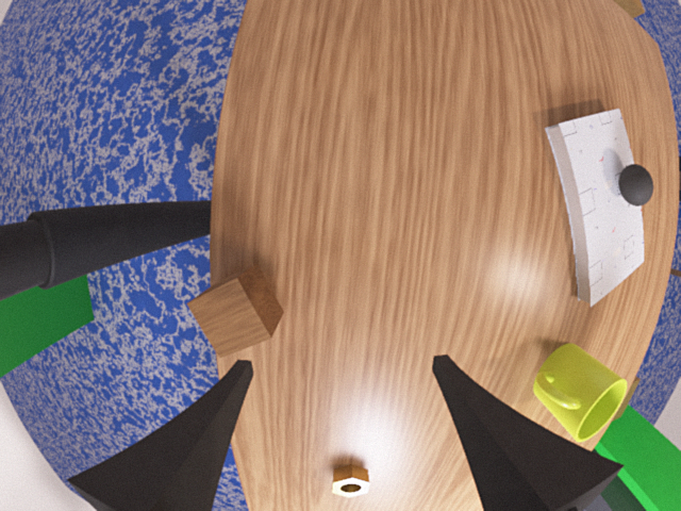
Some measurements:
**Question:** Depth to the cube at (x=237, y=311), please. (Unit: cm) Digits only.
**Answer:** 15.7

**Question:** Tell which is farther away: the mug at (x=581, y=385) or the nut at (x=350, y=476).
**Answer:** nut

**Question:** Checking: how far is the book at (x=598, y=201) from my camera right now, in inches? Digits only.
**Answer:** 6.5

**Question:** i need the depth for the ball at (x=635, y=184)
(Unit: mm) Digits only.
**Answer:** 134

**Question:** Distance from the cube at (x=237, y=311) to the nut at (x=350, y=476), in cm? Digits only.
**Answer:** 21.8

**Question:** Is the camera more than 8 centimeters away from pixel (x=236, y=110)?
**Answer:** Yes

